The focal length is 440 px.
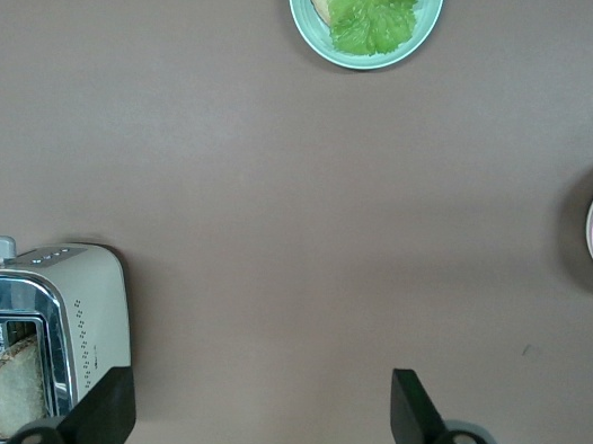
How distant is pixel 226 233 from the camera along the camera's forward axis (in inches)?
25.31

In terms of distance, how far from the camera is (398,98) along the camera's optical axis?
60.6cm

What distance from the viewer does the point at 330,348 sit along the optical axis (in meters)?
0.666

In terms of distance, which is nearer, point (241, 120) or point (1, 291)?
point (1, 291)

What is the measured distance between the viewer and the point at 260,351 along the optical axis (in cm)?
67.0

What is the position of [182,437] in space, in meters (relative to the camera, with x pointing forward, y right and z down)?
(0.699, -0.187, 0.352)

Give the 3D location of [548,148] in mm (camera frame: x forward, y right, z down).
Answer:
(610, 349, -102)

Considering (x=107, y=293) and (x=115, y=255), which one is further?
(x=115, y=255)

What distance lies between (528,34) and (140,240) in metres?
0.613

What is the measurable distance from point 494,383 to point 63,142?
29.12 inches

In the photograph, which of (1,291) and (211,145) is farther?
(211,145)

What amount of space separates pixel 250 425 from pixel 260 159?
0.421 meters

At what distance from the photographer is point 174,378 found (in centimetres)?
68.3

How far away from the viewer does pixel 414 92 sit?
1.980 feet

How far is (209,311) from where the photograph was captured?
0.663m

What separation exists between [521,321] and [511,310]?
0.95 inches

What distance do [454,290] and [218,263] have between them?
353mm

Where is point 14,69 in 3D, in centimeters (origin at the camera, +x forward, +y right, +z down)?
(61.5, -40.3, -21.8)

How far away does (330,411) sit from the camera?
26.87 inches

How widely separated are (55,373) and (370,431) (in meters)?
0.466

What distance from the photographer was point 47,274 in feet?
1.643

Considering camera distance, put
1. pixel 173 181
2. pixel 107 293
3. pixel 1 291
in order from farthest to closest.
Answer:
pixel 173 181 → pixel 107 293 → pixel 1 291

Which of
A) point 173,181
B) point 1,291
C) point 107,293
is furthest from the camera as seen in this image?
point 173,181
